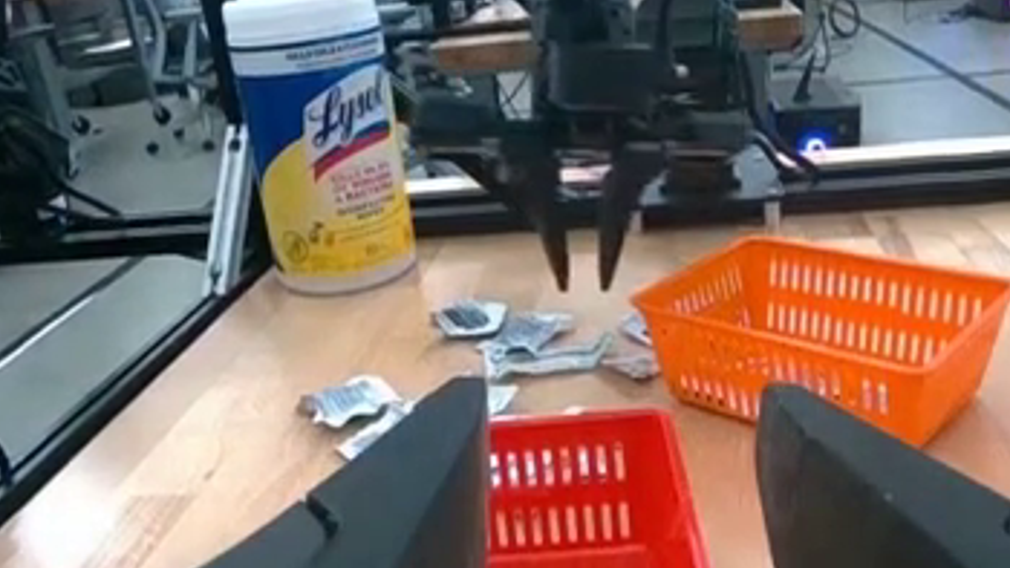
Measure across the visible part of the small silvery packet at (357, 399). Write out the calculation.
Actual span ≈ 5.1 cm
Edge pixels: (310, 416), (392, 387)
Apparent span = √((392 - 310)² + (416 - 387)²) = 87 px
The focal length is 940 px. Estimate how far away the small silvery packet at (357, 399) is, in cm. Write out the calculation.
Depth = focal length × actual span / apparent span = 940 × 5.1 / 87 = 55.1 cm
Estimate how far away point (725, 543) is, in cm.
41.8
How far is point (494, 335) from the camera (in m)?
0.649
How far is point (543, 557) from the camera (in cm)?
39.7
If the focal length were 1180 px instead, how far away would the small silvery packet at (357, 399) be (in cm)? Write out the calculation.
Depth = focal length × actual span / apparent span = 1180 × 5.1 / 87 = 69.2 cm
